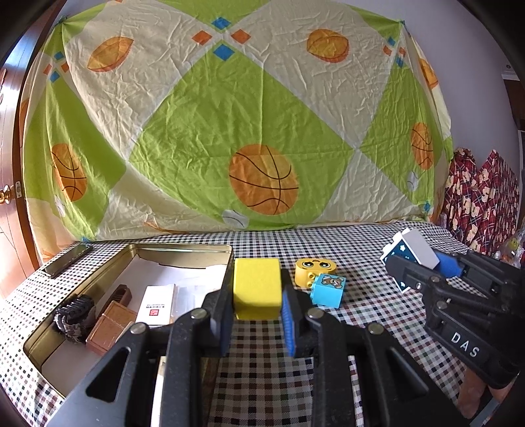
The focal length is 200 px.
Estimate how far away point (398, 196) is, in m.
0.492
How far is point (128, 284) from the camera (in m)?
0.259
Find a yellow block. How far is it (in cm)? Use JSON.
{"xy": [257, 287], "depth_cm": 9.7}
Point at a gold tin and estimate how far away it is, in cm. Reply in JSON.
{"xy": [184, 254], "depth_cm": 31.9}
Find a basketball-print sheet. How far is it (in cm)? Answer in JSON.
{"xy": [262, 138], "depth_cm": 39.7}
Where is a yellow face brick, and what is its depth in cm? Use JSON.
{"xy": [316, 270], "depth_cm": 27.0}
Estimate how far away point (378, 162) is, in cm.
45.2
